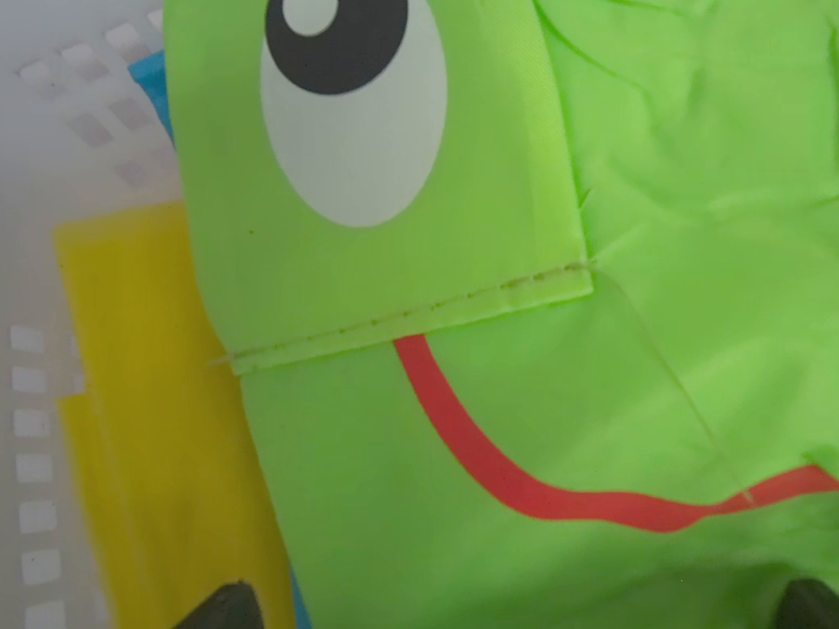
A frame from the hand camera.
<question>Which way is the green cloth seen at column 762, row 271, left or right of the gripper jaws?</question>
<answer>To grasp the green cloth seen at column 762, row 271, the jaws have to slide right.</answer>
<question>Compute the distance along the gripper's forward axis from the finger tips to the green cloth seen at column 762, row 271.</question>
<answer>Looking down the gripper's axis, the fingertips are behind the green cloth seen at column 762, row 271 by 3.0 centimeters.</answer>
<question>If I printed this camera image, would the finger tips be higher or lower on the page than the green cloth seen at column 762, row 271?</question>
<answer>The finger tips are lower in the camera image.</answer>
